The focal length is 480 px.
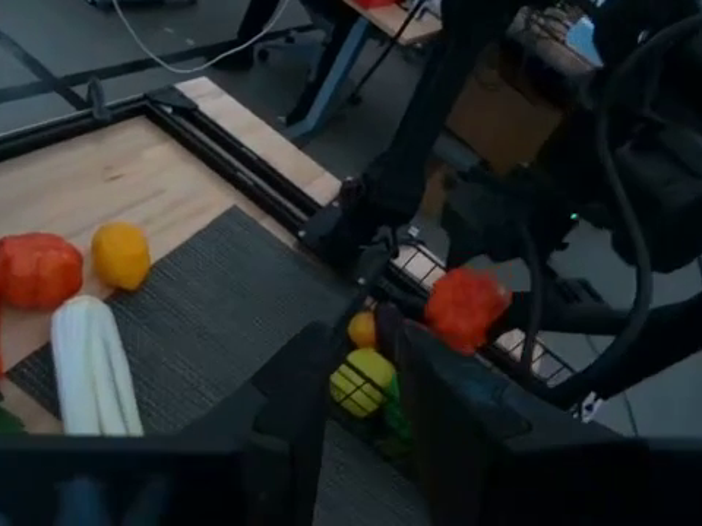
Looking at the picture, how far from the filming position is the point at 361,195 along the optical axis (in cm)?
60.6

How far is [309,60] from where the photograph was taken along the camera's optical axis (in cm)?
302.8

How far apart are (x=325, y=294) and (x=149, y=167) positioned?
299mm

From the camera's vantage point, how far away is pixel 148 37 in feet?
7.83

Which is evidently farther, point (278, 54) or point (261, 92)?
point (278, 54)

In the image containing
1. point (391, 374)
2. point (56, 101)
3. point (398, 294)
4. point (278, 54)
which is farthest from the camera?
point (278, 54)

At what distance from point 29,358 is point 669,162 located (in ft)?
1.72

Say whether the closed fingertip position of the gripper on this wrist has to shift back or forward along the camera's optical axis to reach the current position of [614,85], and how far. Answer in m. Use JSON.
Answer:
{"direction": "forward", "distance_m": 0.209}

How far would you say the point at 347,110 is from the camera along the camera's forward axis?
9.488ft

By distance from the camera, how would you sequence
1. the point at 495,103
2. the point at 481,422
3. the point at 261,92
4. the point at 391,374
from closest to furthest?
1. the point at 481,422
2. the point at 391,374
3. the point at 495,103
4. the point at 261,92

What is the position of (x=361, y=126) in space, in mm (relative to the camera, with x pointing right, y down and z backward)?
(61, -818, -2851)

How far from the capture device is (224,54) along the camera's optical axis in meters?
2.56

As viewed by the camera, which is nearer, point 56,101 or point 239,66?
point 56,101

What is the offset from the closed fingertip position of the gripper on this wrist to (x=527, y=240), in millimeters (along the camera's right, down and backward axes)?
(134, -38, -269)

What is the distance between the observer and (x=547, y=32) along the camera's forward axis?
190.3 cm

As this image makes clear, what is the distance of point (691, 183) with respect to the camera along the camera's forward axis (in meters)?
0.29

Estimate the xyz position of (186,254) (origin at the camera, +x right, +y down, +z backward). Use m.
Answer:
(-0.203, -0.010, -0.573)

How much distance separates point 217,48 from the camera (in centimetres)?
263.2

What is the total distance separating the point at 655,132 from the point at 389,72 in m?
3.57

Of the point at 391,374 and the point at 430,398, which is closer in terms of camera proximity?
the point at 430,398

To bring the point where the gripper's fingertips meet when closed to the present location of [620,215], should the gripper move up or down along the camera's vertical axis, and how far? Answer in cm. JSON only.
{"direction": "up", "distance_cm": 5.1}

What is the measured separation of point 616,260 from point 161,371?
11.702ft

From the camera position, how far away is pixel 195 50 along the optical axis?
8.256 feet

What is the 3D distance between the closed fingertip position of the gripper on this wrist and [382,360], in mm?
426

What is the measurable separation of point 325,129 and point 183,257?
86.24 inches

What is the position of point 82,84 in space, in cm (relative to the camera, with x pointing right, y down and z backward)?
(-116.0, -77.4, -197.5)

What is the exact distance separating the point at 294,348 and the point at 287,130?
247.5 cm
